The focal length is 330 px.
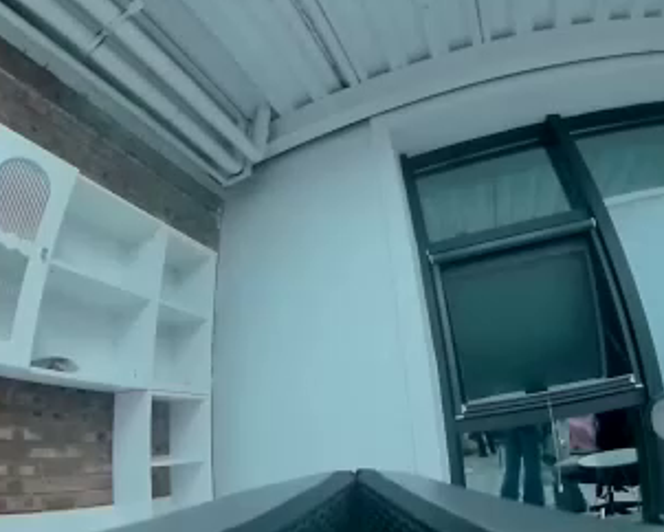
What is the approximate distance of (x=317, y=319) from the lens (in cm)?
147.0

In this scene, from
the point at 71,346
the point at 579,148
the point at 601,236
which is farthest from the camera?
the point at 579,148

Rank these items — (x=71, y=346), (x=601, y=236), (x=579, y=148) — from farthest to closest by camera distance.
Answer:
1. (x=579, y=148)
2. (x=601, y=236)
3. (x=71, y=346)

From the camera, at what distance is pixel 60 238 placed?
1.048 metres

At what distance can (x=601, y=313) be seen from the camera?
4.238 feet

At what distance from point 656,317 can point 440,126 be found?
145.5 centimetres

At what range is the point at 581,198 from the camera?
140.6 centimetres

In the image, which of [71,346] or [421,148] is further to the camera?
[421,148]

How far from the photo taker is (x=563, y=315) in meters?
1.372

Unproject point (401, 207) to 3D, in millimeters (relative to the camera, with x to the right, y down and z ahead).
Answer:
(314, -272, 1506)

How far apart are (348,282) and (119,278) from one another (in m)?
0.962

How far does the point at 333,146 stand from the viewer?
6.113 ft

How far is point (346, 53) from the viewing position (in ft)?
5.450

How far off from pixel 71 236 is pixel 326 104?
1431 millimetres

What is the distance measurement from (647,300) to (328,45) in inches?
78.66

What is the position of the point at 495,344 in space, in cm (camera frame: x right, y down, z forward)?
(79.3, 36.4, 145.7)

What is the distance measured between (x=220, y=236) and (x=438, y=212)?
1.276 meters

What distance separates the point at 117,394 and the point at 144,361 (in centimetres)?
21.0

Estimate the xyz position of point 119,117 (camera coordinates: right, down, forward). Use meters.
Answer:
(-1.043, -0.757, 1.471)

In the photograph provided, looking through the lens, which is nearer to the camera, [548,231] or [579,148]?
[548,231]

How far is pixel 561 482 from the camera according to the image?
1.098 m

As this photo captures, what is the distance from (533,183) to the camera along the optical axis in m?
1.629
